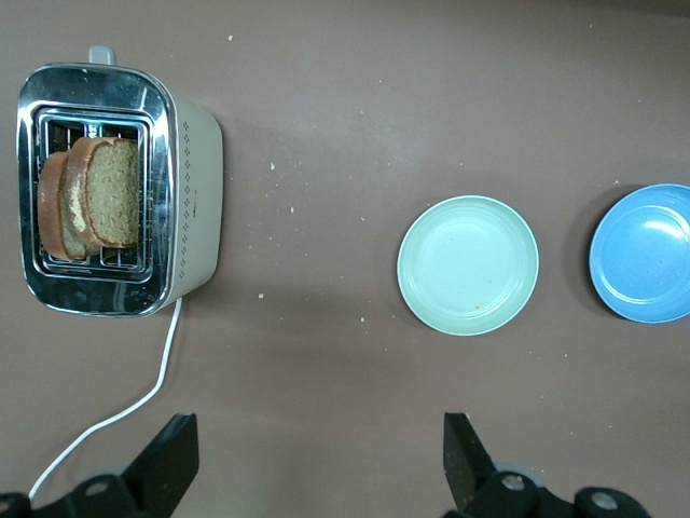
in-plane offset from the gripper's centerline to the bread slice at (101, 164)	left by 22 centimetres, up by 13 centimetres
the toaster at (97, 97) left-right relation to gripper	left
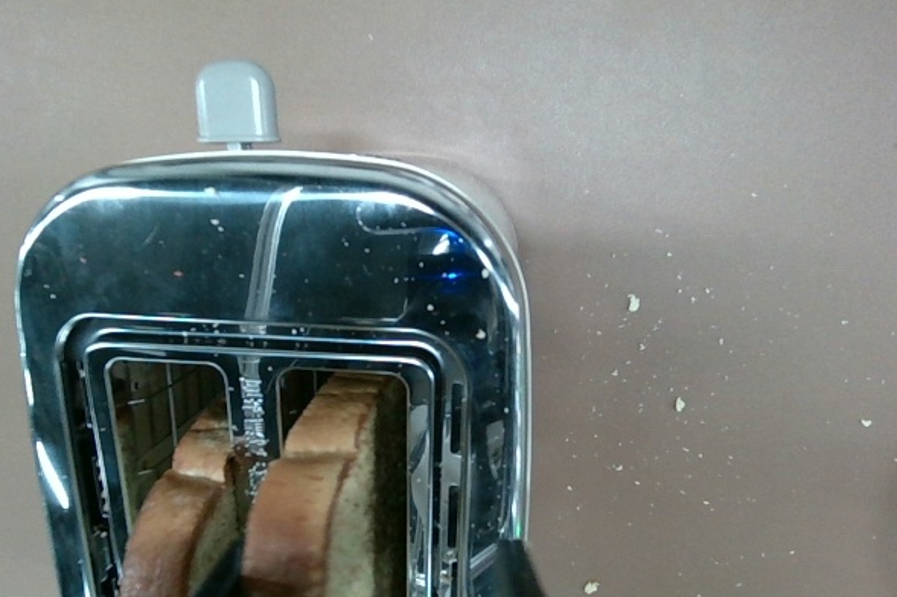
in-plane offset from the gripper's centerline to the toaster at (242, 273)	left by 3 centimetres, up by 8 centimetres
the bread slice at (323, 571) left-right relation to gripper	left
